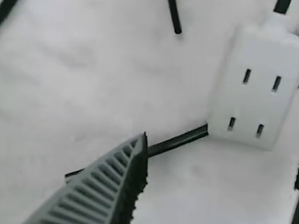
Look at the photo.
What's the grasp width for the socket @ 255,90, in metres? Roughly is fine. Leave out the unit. 0.03
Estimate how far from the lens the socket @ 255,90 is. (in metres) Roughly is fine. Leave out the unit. 0.14
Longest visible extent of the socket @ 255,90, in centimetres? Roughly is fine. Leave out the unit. 6
